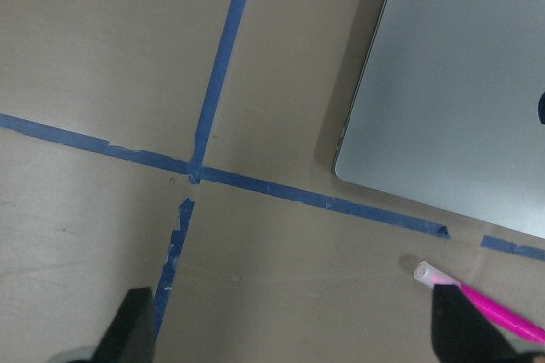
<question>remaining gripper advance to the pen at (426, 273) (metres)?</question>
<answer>0.201 m or so.</answer>
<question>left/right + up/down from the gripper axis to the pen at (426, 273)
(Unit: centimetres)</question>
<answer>It's 12.6 cm to the right and 7.9 cm down in the gripper's frame.</answer>
